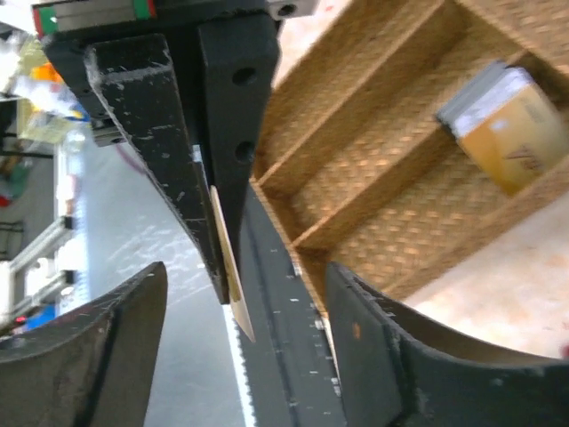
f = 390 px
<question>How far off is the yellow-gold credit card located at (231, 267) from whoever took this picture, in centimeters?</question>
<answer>16.5 cm.</answer>
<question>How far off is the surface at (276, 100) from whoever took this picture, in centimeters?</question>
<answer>44.7 cm.</answer>
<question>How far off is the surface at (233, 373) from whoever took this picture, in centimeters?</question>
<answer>46.1 cm.</answer>
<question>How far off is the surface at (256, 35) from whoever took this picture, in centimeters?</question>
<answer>10.3 cm.</answer>
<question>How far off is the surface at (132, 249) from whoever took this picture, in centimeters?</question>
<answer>63.8 cm.</answer>
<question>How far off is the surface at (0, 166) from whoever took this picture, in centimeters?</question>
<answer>311.6 cm.</answer>
